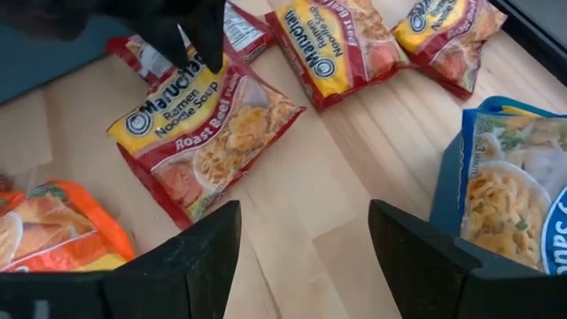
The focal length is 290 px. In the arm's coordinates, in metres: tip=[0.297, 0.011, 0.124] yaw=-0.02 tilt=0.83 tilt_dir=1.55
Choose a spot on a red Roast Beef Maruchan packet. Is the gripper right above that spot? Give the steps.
Red Roast Beef Maruchan packet: pixel (205, 133)
Going straight down, the gripper lands at: (294, 262)
Offset right in the picture: about -0.074 m
Offset up in the picture: about 0.095 m
Picture right, in the arm's axes = (cos(yaw), sin(yaw)) = (cos(-0.02), sin(-0.02)) = (1.000, -0.020)
Picture up, in the arm's axes = (-sin(yaw), cos(yaw)) = (0.020, 1.000)
Move = offset right * picture right + offset up * picture up = -0.074 * (1.000, -0.020) + 0.095 * (0.020, 1.000) = (-0.072, 0.096) m
Target = tip + move = (0.297, 0.011) + (-0.072, 0.096) = (0.225, 0.107) m
Length of the move = sqrt((-0.072)^2 + 0.096^2) = 0.120 m
Lined up (within 0.02 m)? 0.120 >= 0.02, so no
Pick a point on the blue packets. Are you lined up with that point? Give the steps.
Blue packets: pixel (514, 185)
Going straight down, the gripper lands at: (294, 262)
Offset right in the picture: about 0.119 m
Offset up in the picture: about 0.027 m
Picture right, in the arm's axes = (cos(yaw), sin(yaw)) = (cos(-0.02), sin(-0.02)) = (1.000, -0.020)
Picture up, in the arm's axes = (-sin(yaw), cos(yaw)) = (0.020, 1.000)
Move = offset right * picture right + offset up * picture up = 0.119 * (1.000, -0.020) + 0.027 * (0.020, 1.000) = (0.120, 0.025) m
Target = tip + move = (0.297, 0.011) + (0.120, 0.025) = (0.417, 0.036) m
Length of the move = sqrt(0.120^2 + 0.025^2) = 0.123 m
Lined up (within 0.02 m)? 0.123 >= 0.02, so no
